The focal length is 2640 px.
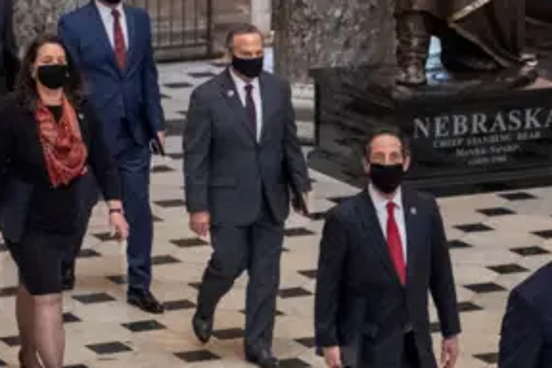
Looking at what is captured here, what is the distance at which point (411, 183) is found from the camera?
14.4 meters

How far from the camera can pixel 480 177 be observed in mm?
14572

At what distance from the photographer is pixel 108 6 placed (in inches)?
471

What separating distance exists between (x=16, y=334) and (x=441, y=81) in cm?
377

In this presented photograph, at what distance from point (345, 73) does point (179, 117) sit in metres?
1.71

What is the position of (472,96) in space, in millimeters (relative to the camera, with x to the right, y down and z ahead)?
(1071, -475, 14466)

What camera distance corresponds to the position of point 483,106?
14507 millimetres

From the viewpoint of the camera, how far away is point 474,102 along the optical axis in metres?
14.5

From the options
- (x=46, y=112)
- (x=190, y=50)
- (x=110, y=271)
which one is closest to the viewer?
(x=46, y=112)

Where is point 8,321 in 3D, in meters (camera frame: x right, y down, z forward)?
(-1.21, 0.62, 11.89)

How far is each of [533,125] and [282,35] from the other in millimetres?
1866

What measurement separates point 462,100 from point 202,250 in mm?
2027

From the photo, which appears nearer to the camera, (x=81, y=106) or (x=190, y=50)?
(x=81, y=106)

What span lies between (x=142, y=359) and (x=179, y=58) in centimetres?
723

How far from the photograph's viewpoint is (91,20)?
39.3 feet

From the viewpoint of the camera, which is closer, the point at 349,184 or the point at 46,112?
the point at 46,112

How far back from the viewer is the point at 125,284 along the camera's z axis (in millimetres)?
12555

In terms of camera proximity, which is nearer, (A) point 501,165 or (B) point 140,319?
(B) point 140,319

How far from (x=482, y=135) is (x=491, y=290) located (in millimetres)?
2182

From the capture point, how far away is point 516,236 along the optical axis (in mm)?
13533

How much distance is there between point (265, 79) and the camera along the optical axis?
35.9ft

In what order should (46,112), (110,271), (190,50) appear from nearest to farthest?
(46,112), (110,271), (190,50)

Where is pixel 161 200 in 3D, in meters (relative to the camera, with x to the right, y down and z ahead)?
(-0.62, 0.09, 14.32)
